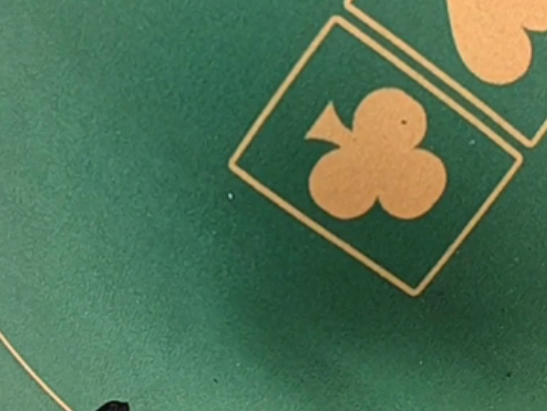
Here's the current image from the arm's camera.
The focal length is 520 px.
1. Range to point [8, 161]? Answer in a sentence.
Looking through the camera, point [8, 161] is about 13.3 cm away.
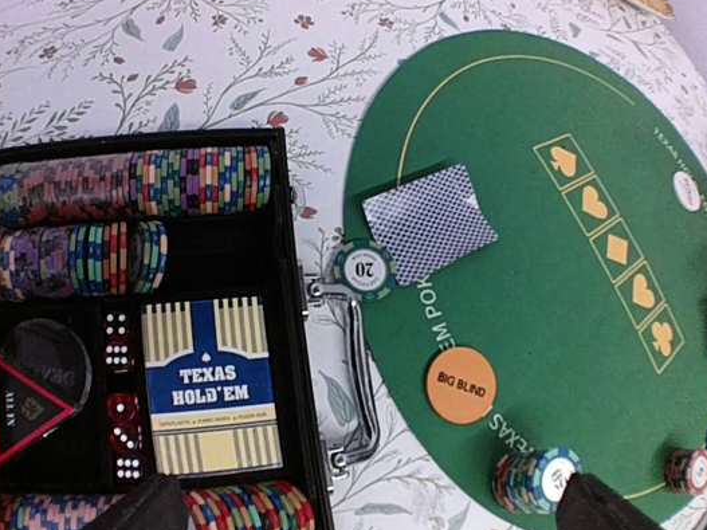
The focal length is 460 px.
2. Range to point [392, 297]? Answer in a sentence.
Looking through the camera, point [392, 297] is about 28.6 cm away.
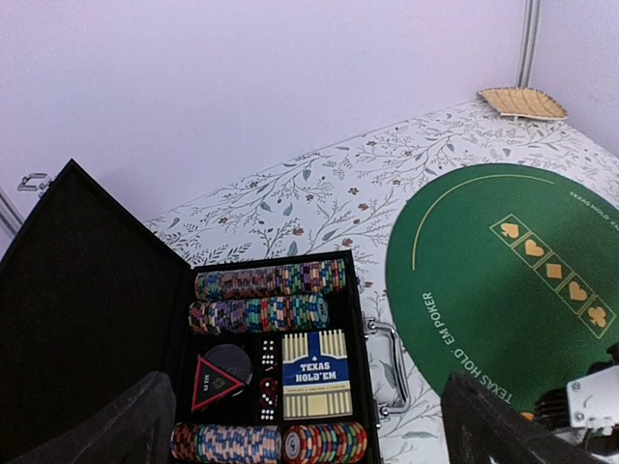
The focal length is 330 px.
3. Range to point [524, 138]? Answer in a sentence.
Looking through the camera, point [524, 138] is about 57.3 cm away.
